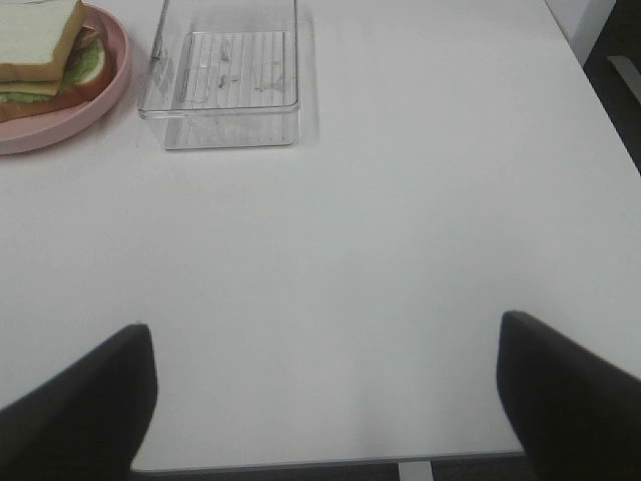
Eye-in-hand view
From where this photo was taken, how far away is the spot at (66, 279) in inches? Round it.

The spot at (66, 279) has a depth from the camera of 15 in.

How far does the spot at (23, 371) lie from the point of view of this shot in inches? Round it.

Judging by eye, the spot at (23, 371) is 13 in from the camera.

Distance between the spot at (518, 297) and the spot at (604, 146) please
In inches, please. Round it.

In the real scene, the spot at (518, 297) and the spot at (604, 146) are separated by 7 in, point to point.

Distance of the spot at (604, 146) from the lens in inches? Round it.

Looking through the camera, the spot at (604, 146) is about 17 in away.

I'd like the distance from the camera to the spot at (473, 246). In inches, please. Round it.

The distance between the camera and the spot at (473, 246) comes out to 15 in.

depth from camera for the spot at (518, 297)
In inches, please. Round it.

Seen from the camera, the spot at (518, 297) lies at a depth of 14 in.

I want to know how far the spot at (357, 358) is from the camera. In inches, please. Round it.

Along the camera's viewing axis, the spot at (357, 358) is 13 in out.

